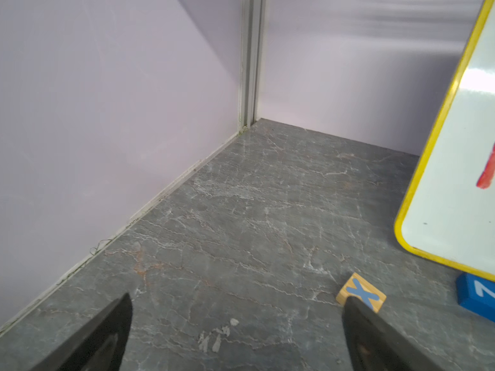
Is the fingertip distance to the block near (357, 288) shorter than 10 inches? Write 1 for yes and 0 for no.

1

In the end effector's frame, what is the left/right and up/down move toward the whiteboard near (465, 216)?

right: 8.6 inches; down: 0.9 inches

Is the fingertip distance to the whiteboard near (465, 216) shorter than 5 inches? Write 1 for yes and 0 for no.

0

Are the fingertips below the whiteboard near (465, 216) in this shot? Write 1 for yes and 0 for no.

1

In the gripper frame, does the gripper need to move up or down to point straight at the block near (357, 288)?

down

